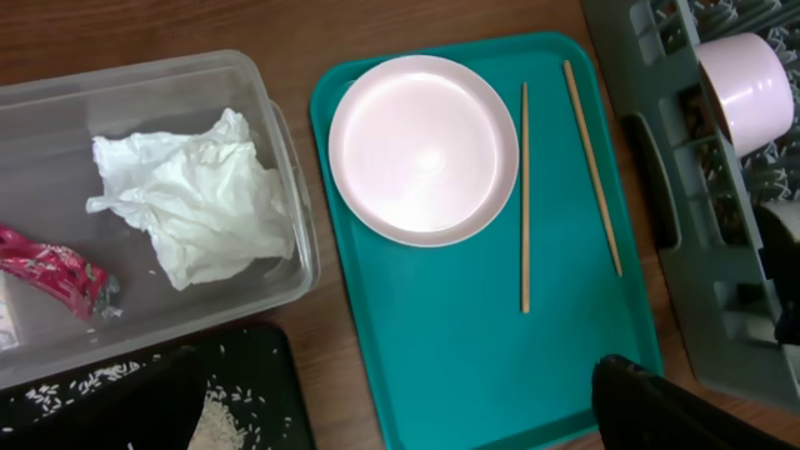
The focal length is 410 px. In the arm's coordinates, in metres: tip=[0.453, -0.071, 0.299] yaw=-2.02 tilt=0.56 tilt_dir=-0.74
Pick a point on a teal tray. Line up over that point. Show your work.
Teal tray: at (479, 369)
Where the gripper would land: (342, 285)
Error right in the image ≈ 0.137 m
Error up in the image ≈ -0.085 m
Image right, in the arm's axes = (cos(yaw), sin(yaw)) = (cos(-2.02), sin(-2.02)) = (-0.434, -0.901)
Image up, in the arm's axes = (-sin(yaw), cos(yaw)) = (0.901, -0.434)
Move = error right × image right + error up × image up = 0.137 × (-0.434, -0.901) + (-0.085) × (0.901, -0.434) = (-0.136, -0.087) m
Goal = tip + move = (0.453, -0.071) + (-0.136, -0.087) = (0.317, -0.158) m
Length of the move = √((-0.136)² + (-0.087)²) = 0.161 m
Lined up before moving (within 0.02 m)? 0.161 ≥ 0.02, so no
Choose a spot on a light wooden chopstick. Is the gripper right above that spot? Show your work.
Light wooden chopstick: at (568, 66)
Where the gripper would land: (342, 285)
Error right in the image ≈ 0.237 m
Error up in the image ≈ 0.238 m
Image right, in the arm's axes = (cos(yaw), sin(yaw)) = (cos(-2.02), sin(-2.02)) = (-0.434, -0.901)
Image up, in the arm's axes = (-sin(yaw), cos(yaw)) = (0.901, -0.434)
Move = error right × image right + error up × image up = 0.237 × (-0.434, -0.901) + 0.238 × (0.901, -0.434) = (0.112, -0.317) m
Goal = tip + move = (0.453, -0.071) + (0.112, -0.317) = (0.565, -0.388) m
Length of the move = √(0.112² + (-0.317)²) = 0.336 m
Lined up (within 0.02 m)? 0.336 ≥ 0.02, so no
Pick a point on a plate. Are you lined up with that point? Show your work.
Plate: at (423, 143)
Where the gripper would land: (342, 285)
Error right in the image ≈ 0.076 m
Error up in the image ≈ 0.142 m
Image right, in the arm's axes = (cos(yaw), sin(yaw)) = (cos(-2.02), sin(-2.02)) = (-0.434, -0.901)
Image up, in the arm's axes = (-sin(yaw), cos(yaw)) = (0.901, -0.434)
Move = error right × image right + error up × image up = 0.076 × (-0.434, -0.901) + 0.142 × (0.901, -0.434) = (0.095, -0.130) m
Goal = tip + move = (0.453, -0.071) + (0.095, -0.130) = (0.548, -0.201) m
Length of the move = √(0.095² + (-0.130)²) = 0.161 m
Lined up (within 0.02 m)? 0.161 ≥ 0.02, so no
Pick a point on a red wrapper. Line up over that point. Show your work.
Red wrapper: at (45, 264)
Where the gripper would land: (342, 285)
Error right in the image ≈ -0.240 m
Error up in the image ≈ 0.017 m
Image right, in the arm's axes = (cos(yaw), sin(yaw)) = (cos(-2.02), sin(-2.02)) = (-0.434, -0.901)
Image up, in the arm's axes = (-sin(yaw), cos(yaw)) = (0.901, -0.434)
Move = error right × image right + error up × image up = -0.240 × (-0.434, -0.901) + 0.017 × (0.901, -0.434) = (0.119, 0.209) m
Goal = tip + move = (0.453, -0.071) + (0.119, 0.209) = (0.572, 0.138) m
Length of the move = √(0.119² + 0.209²) = 0.241 m
Lined up before moving (within 0.02 m)? 0.241 ≥ 0.02, so no
